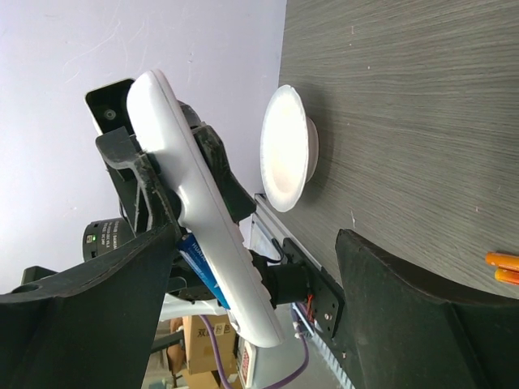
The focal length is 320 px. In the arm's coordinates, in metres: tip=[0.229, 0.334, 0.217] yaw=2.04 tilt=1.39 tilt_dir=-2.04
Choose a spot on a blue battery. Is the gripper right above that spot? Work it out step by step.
Blue battery: at (188, 246)
Going straight down, the gripper lands at: (254, 232)
Error right in the picture: about -0.007 m
Error up in the picture: about -0.007 m
Picture right, in the arm's axes = (cos(yaw), sin(yaw)) = (cos(2.04), sin(2.04)) = (-0.452, 0.892)
Picture up, in the arm's axes = (-sin(yaw), cos(yaw)) = (-0.892, -0.452)
Move = error right * picture right + error up * picture up = -0.007 * (-0.452, 0.892) + (-0.007) * (-0.892, -0.452) = (0.009, -0.003) m
Goal = tip + move = (0.229, 0.334) + (0.009, -0.003) = (0.238, 0.331) m
Length of the move = sqrt(0.009^2 + (-0.003)^2) = 0.009 m
Lined up (within 0.02 m)? 0.009 < 0.02, so yes
